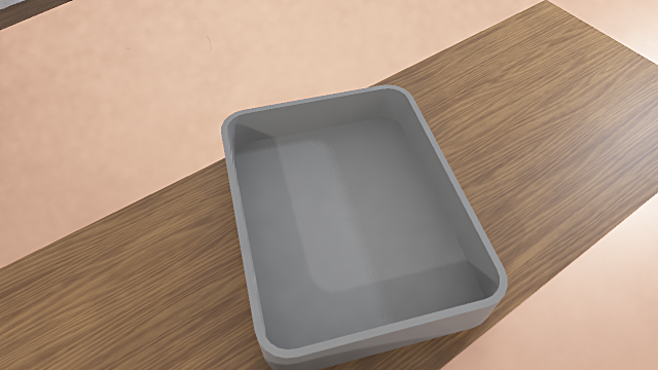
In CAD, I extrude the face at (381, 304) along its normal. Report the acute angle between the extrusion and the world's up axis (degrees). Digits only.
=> 0
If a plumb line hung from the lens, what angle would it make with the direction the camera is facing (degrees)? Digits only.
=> 36
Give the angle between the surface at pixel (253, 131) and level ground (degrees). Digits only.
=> 90
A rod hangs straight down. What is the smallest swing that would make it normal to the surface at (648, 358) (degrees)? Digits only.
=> 0
